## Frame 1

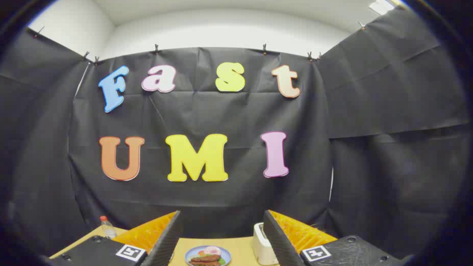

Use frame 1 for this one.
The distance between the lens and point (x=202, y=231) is 81 cm.
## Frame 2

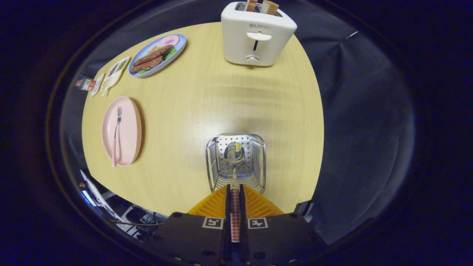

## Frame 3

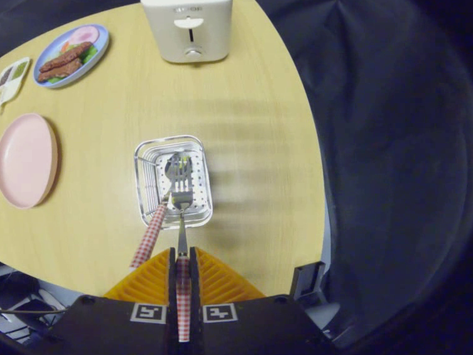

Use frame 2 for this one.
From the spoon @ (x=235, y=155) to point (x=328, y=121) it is 52 cm.
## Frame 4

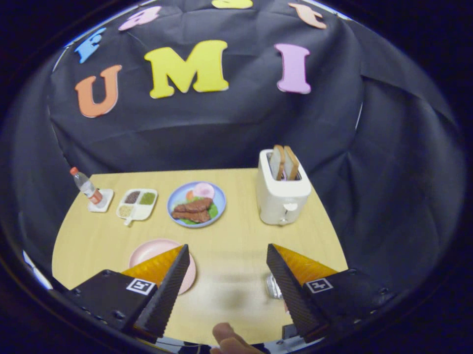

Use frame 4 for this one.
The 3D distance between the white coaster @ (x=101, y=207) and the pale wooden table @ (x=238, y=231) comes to 57 cm.
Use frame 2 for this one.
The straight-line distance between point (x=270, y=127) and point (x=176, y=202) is 34 cm.
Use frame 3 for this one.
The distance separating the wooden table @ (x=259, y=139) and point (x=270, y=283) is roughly 29 cm.
